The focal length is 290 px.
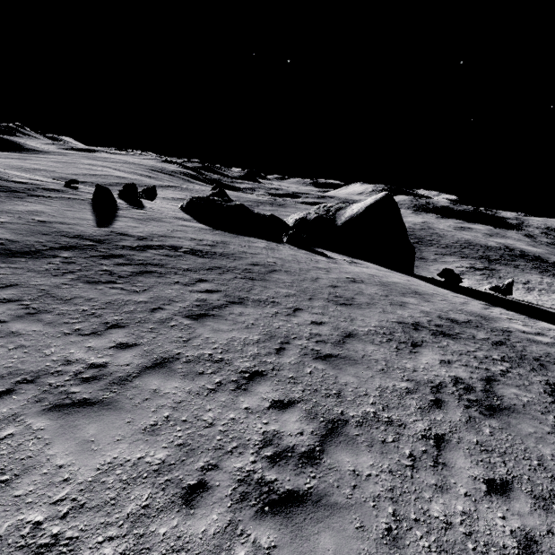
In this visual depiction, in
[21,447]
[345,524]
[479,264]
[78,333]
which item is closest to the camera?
[345,524]

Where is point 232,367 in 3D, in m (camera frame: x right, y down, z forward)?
(-1.10, 2.20, 7.02)

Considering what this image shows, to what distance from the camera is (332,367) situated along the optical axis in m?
7.65

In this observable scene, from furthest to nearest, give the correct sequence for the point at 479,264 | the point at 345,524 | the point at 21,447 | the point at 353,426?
the point at 479,264
the point at 353,426
the point at 21,447
the point at 345,524

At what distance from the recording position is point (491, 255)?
60.1 meters

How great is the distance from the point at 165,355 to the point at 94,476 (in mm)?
2995

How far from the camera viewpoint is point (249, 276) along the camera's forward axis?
13.0m

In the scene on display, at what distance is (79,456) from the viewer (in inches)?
175

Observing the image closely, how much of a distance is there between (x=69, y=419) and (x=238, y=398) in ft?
9.84

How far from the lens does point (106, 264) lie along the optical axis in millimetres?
11613

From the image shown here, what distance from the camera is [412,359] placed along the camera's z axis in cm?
871

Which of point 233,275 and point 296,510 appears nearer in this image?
point 296,510

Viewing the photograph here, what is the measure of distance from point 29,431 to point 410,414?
23.9ft

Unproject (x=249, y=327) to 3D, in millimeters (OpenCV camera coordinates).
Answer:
(-858, 1560, 8868)

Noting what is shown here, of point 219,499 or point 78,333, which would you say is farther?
point 78,333

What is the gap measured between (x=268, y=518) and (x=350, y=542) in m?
1.16

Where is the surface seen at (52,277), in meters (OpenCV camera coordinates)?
(-7.70, 0.01, 9.85)

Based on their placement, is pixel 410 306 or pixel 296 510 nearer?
pixel 296 510

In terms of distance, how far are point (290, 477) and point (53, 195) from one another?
2446 centimetres

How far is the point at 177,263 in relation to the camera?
513 inches

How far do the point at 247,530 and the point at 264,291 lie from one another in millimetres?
8281

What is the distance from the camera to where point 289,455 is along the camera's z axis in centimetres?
505

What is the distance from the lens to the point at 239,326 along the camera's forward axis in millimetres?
8822
